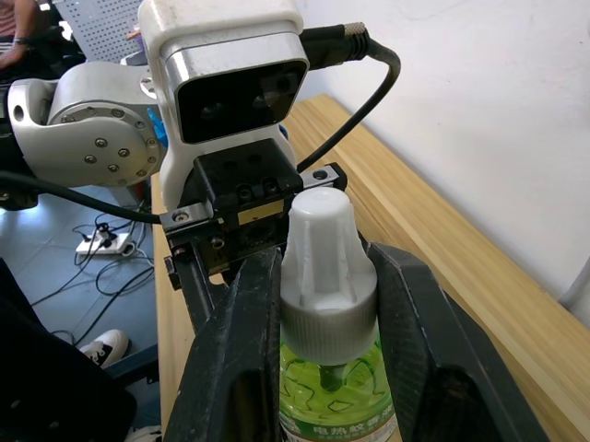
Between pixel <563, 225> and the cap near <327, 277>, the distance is 29 cm.
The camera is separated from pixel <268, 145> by 15 cm.
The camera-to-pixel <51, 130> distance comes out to 18 cm.
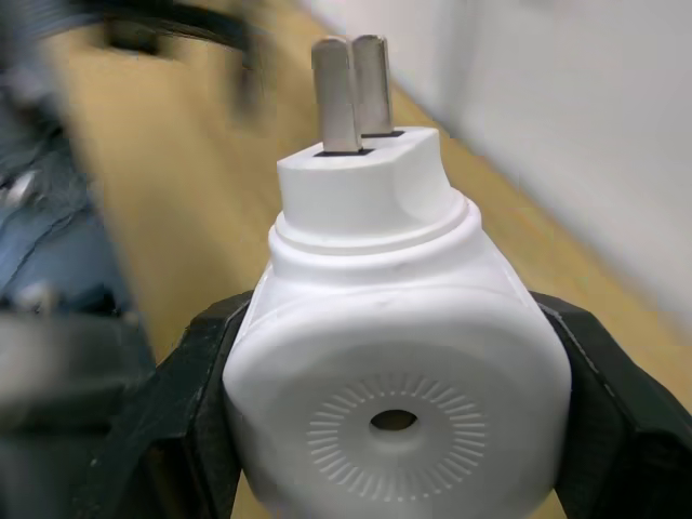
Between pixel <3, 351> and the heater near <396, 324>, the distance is 37 cm.
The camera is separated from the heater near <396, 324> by 6 cm.
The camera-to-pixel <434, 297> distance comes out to 6 cm.
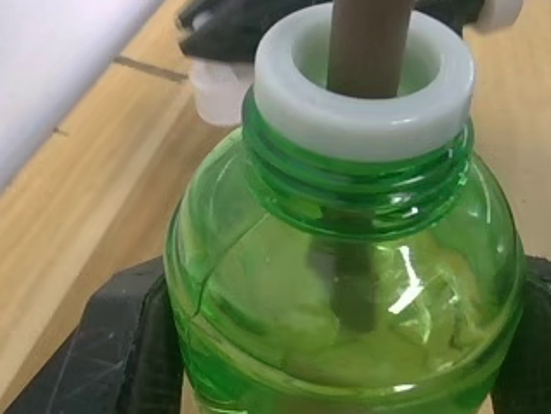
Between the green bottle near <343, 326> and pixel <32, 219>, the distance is 26 cm.
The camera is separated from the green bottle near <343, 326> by 7 cm.
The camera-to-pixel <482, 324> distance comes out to 7 cm.
